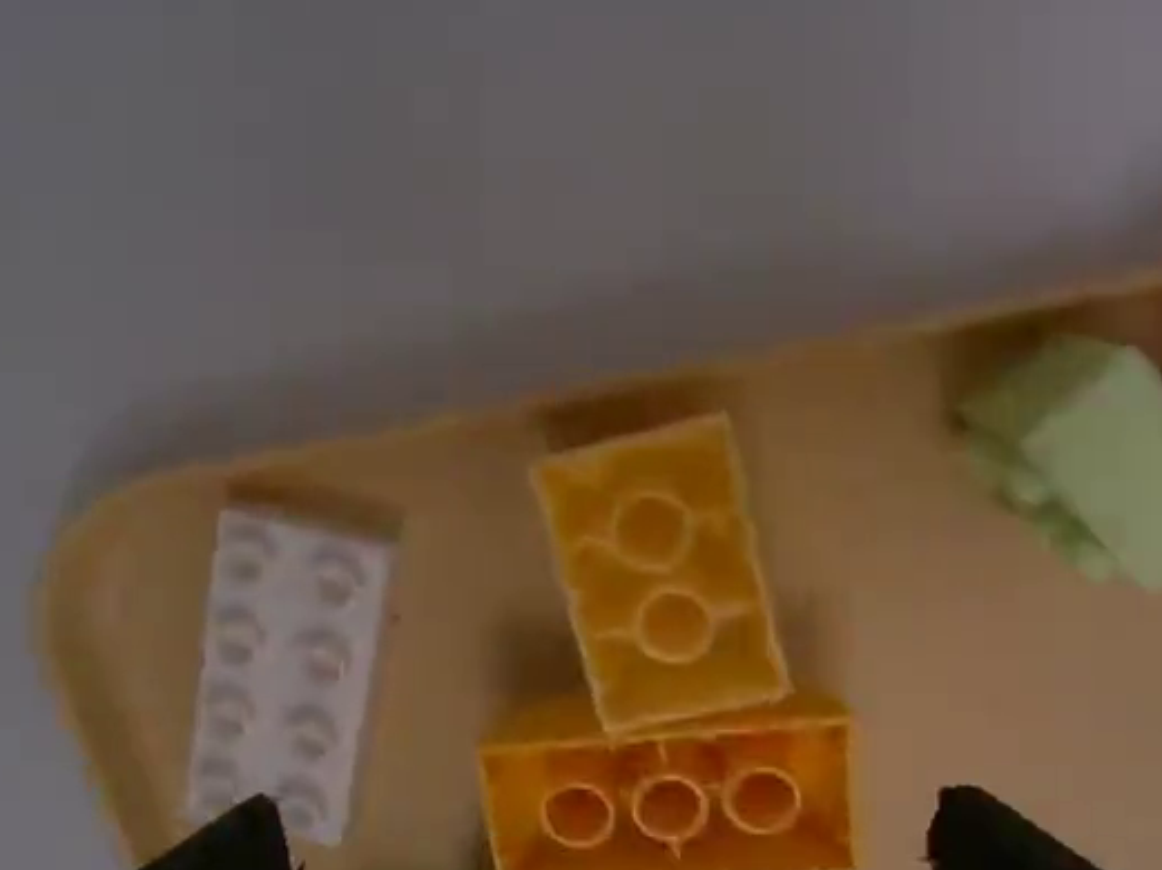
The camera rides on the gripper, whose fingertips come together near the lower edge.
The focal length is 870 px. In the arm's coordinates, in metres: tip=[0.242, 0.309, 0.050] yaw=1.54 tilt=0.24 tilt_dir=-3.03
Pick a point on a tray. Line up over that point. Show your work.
Tray: at (893, 607)
Going straight down, the gripper lands at: (623, 666)
Offset right in the picture ≈ 0.051 m
Offset up in the picture ≈ 0.003 m
Picture right, in the arm's axes = (cos(yaw), sin(yaw)) = (cos(1.54), sin(1.54)) = (0.031, 1.000)
Picture up, in the arm's axes = (-sin(yaw), cos(yaw)) = (-1.000, 0.031)
Move = offset right · picture right + offset up · picture up = 0.051 · (0.031, 1.000) + 0.003 · (-1.000, 0.031) = (-0.001, 0.051) m
Goal = tip + move = (0.242, 0.309) + (-0.001, 0.051) = (0.241, 0.360) m
Length of the move = √((-0.001)² + 0.051²) = 0.051 m
Already lined up (within 0.02 m)? 0.051 ≥ 0.02, so no
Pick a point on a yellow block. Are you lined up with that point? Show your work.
Yellow block: at (663, 581)
Going straight down, the gripper lands at: (623, 666)
Offset right in the picture ≈ 0.007 m
Offset up in the picture ≈ 0.014 m
Picture right, in the arm's axes = (cos(yaw), sin(yaw)) = (cos(1.54), sin(1.54)) = (0.031, 1.000)
Picture up, in the arm's axes = (-sin(yaw), cos(yaw)) = (-1.000, 0.031)
Move = offset right · picture right + offset up · picture up = 0.007 · (0.031, 1.000) + 0.014 · (-1.000, 0.031) = (-0.014, 0.007) m
Goal = tip + move = (0.242, 0.309) + (-0.014, 0.007) = (0.228, 0.316) m
Length of the move = √((-0.014)² + 0.007²) = 0.016 m
Lined up (within 0.02 m)? 0.016 < 0.02, so yes
